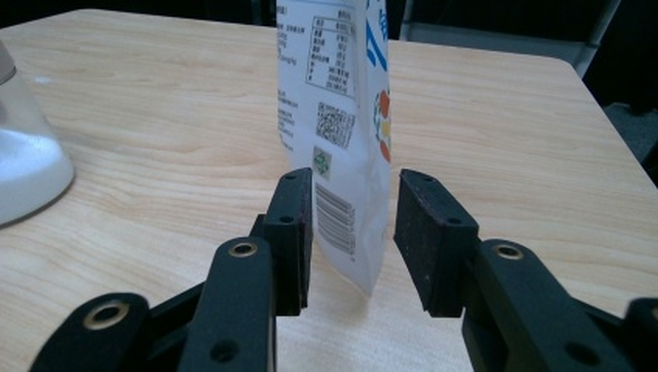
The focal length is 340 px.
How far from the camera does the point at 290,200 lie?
86 mm

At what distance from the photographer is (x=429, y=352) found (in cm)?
14.4

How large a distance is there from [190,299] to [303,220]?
0.03 metres

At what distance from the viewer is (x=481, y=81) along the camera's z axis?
0.37 meters

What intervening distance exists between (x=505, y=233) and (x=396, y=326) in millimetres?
93

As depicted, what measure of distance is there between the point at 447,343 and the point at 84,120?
334 millimetres

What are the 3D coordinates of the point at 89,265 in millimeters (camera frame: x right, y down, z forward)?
(-126, 42, 177)

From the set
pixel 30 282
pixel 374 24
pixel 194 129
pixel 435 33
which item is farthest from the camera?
pixel 435 33

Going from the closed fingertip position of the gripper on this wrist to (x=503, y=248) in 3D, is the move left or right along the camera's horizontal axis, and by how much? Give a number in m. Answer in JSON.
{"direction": "right", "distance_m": 0.028}

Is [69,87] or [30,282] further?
[69,87]

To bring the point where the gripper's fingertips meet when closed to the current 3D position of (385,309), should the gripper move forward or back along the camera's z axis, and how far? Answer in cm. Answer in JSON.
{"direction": "forward", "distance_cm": 4.7}

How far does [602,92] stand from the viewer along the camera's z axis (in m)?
1.47

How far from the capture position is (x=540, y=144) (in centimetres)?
27.2

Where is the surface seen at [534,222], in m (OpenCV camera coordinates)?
(0.126, 0.022, 0.205)

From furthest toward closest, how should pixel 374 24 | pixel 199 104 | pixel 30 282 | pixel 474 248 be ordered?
pixel 199 104, pixel 30 282, pixel 374 24, pixel 474 248

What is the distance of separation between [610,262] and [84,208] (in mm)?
309

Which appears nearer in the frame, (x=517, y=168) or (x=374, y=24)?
(x=374, y=24)

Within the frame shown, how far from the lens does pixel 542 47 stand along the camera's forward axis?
136.1 centimetres

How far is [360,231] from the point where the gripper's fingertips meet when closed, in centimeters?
2.0

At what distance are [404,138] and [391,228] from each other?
102 millimetres

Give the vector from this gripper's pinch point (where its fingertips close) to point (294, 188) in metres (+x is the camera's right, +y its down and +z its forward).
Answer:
(-0.018, -0.006, -0.020)

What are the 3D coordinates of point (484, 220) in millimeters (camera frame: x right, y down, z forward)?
(96, 22, 206)

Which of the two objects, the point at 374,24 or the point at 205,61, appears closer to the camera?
the point at 374,24

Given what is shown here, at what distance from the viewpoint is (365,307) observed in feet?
0.52

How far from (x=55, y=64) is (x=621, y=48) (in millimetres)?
1796

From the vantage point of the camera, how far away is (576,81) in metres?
0.38

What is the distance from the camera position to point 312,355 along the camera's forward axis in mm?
142
